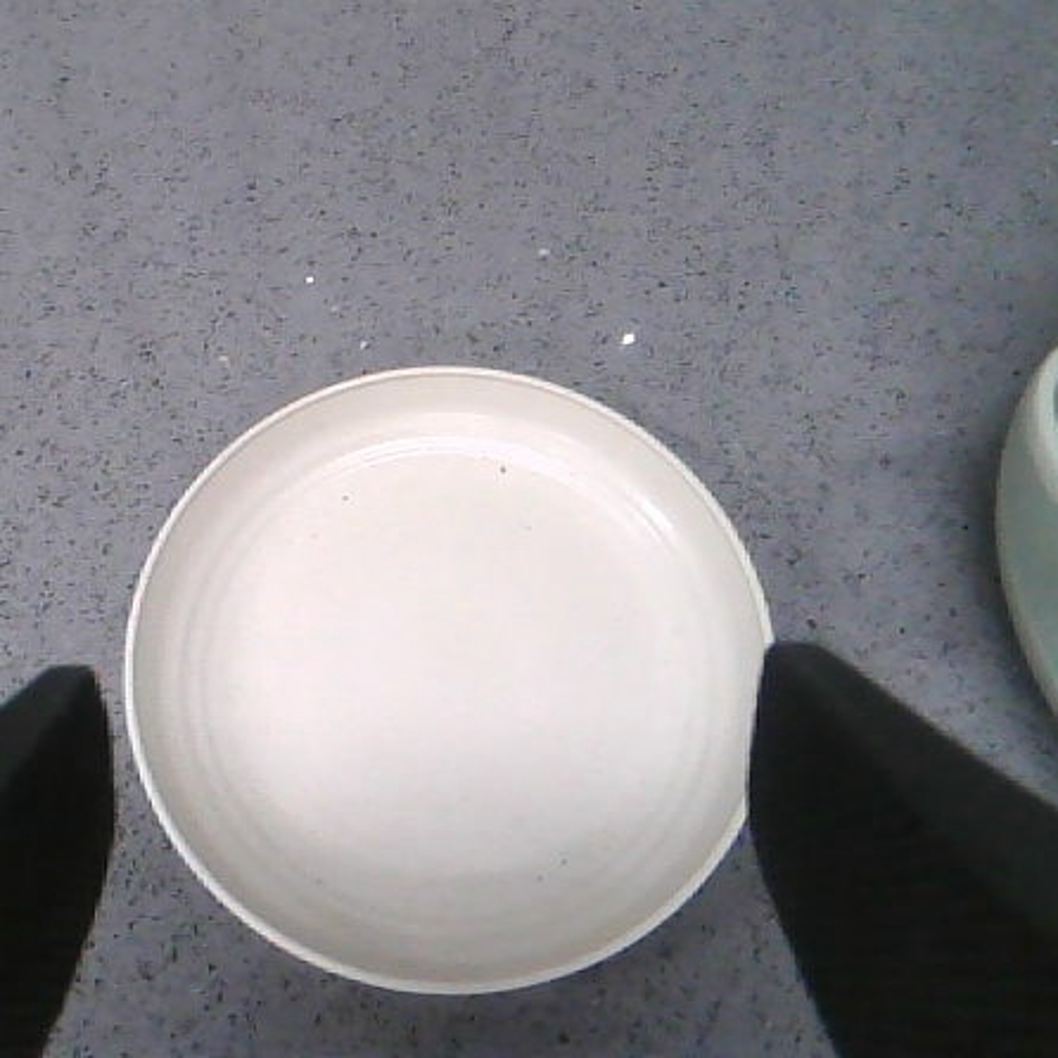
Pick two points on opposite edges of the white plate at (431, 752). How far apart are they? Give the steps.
Actual size ~ 19.4 cm
Edges: (396, 988), (488, 371)
Size in the image = sqrt((488 - 396)**2 + (988 - 371)**2) = 624 px
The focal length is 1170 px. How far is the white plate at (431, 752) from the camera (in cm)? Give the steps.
Distance = focal length * actual size / size in the image = 1170 * 19.4 / 624 = 36.4 cm
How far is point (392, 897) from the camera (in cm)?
33.2
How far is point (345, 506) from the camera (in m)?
0.397
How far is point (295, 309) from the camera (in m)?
0.452
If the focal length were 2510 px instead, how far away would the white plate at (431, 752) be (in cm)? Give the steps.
Distance = focal length * actual size / size in the image = 2510 * 19.4 / 624 = 78.0 cm
